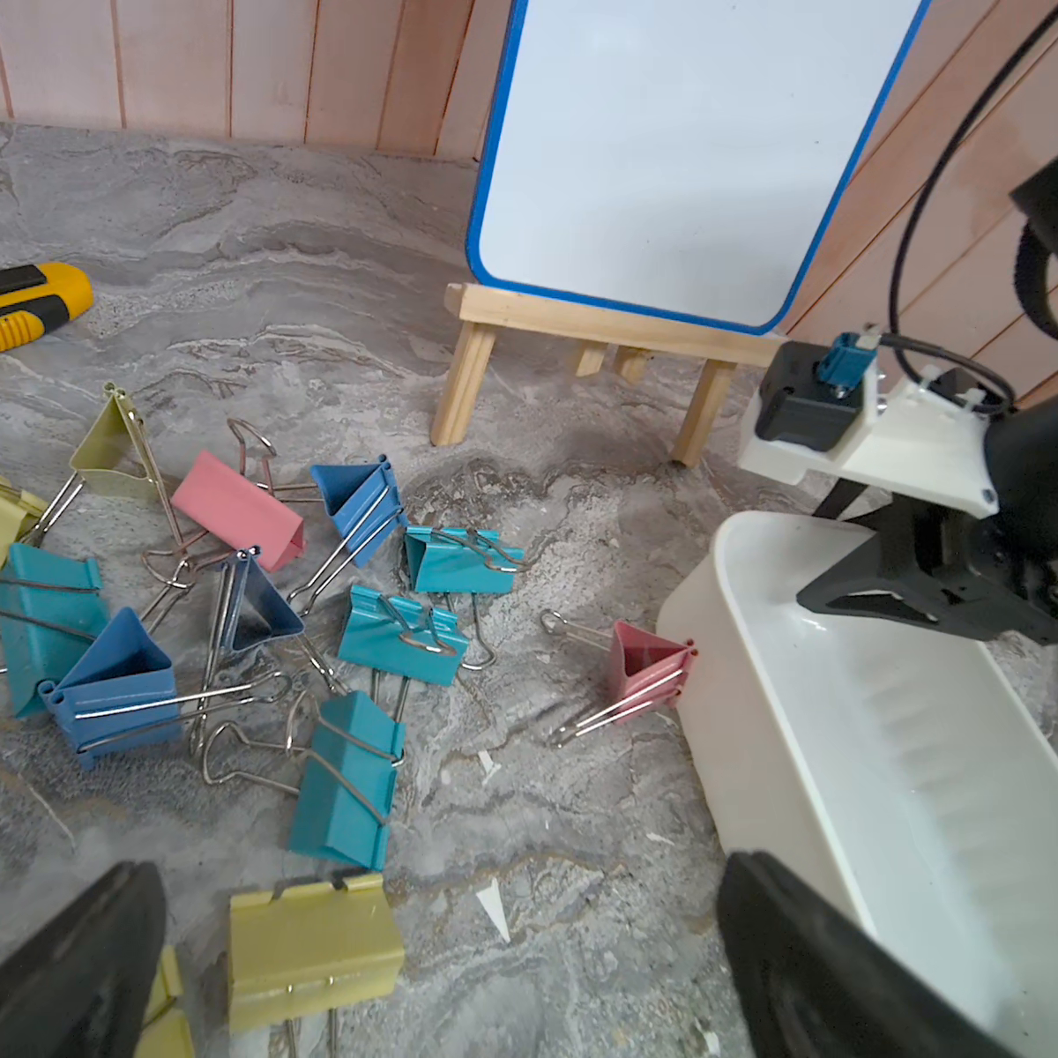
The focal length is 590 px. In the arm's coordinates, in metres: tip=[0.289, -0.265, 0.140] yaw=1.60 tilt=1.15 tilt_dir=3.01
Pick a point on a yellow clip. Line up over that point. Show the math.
Yellow clip: at (313, 954)
Spot straight below the gripper: (325, 944)
Gap right in the picture ≈ -0.003 m
Gap up in the picture ≈ -0.002 m
Picture right, in the arm's axes = (cos(yaw), sin(yaw)) = (cos(1.60), sin(1.60)) = (-0.029, 1.000)
Picture up, in the arm's axes = (-sin(yaw), cos(yaw)) = (-1.000, -0.029)
Move = gap right × picture right + gap up × picture up = -0.003 × (-0.029, 1.000) + (-0.002) × (-1.000, -0.029) = (0.002, -0.003) m
Goal = tip + move = (0.289, -0.265) + (0.002, -0.003) = (0.291, -0.268) m
Length of the move = √(0.002² + (-0.003)²) = 0.004 m
Lined up already (within 0.02 m)? 0.004 < 0.02, so yes
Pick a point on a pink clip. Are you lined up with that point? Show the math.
Pink clip: at (644, 663)
Spot straight below the gripper: (325, 944)
Gap right in the picture ≈ 0.127 m
Gap up in the picture ≈ 0.099 m
Picture right, in the arm's axes = (cos(yaw), sin(yaw)) = (cos(1.60), sin(1.60)) = (-0.029, 1.000)
Picture up, in the arm's axes = (-sin(yaw), cos(yaw)) = (-1.000, -0.029)
Move = gap right × picture right + gap up × picture up = 0.127 × (-0.029, 1.000) + 0.099 × (-1.000, -0.029) = (-0.103, 0.124) m
Goal = tip + move = (0.289, -0.265) + (-0.103, 0.124) = (0.186, -0.141) m
Length of the move = √((-0.103)² + 0.124²) = 0.161 m
Lined up (within 0.02 m)? 0.161 ≥ 0.02, so no
